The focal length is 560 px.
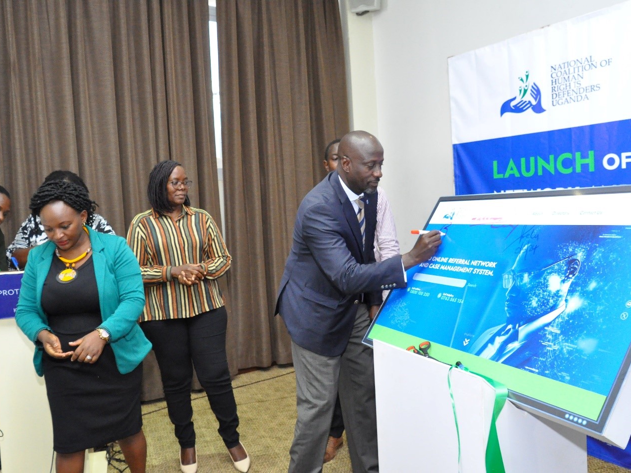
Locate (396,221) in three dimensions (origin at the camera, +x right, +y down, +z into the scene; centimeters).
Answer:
(66, -12, 454)

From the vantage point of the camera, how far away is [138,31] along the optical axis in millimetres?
3865

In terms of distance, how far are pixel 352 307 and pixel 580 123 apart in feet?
5.58

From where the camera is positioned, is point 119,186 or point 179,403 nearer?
point 179,403

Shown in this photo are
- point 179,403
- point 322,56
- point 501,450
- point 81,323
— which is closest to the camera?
point 501,450

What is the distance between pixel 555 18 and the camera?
10.3ft

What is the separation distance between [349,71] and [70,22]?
215 centimetres

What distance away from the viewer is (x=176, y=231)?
2.84 metres

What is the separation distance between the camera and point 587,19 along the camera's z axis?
285 cm

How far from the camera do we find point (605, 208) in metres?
1.51

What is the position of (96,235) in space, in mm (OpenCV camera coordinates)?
(-874, -5, 2223)

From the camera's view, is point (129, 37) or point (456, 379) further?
point (129, 37)

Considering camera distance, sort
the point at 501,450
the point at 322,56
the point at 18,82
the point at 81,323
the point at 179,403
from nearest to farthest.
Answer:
the point at 501,450 < the point at 81,323 < the point at 179,403 < the point at 18,82 < the point at 322,56

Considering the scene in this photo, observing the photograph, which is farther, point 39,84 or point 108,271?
point 39,84

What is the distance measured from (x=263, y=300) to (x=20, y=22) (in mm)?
2489

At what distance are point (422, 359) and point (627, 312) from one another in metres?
0.59

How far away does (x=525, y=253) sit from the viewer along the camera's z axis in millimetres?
1615

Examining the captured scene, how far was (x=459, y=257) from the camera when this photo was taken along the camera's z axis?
1833 millimetres

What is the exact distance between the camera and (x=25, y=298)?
2.14m

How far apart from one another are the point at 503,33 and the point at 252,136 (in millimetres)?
1912

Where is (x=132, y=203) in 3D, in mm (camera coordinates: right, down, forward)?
(-1253, -224, 3813)

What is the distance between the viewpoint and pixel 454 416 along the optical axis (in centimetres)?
154

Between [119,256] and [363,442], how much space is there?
1267 millimetres
